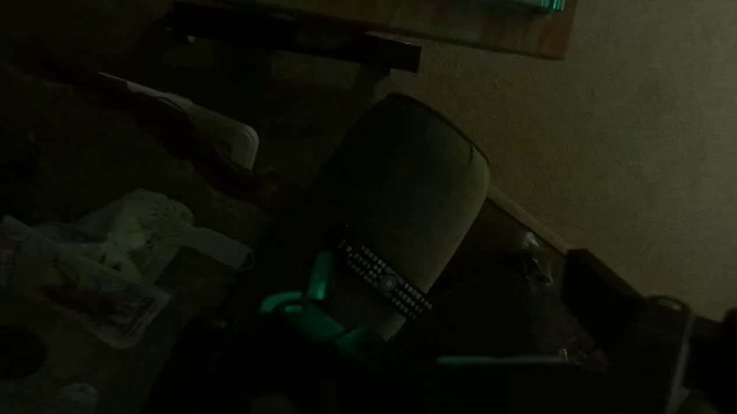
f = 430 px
For this photo, is pixel <541, 147> or the remote control located at <384, 279> closer to the camera?
[A] the remote control located at <384, 279>
[B] pixel <541, 147>
A
Can you tell how far pixel <32, 228> is from the camera?
[A] 127.9 cm
[B] 63.5 cm
B
Which is nearer to us in this shot, pixel <250, 228> or the padded armrest located at <420, 179>?
[A] pixel <250, 228>
[B] the padded armrest located at <420, 179>
B
Out of pixel <543, 300> and pixel <328, 333>, which one is the farther away?
[A] pixel <328, 333>
[B] pixel <543, 300>
B
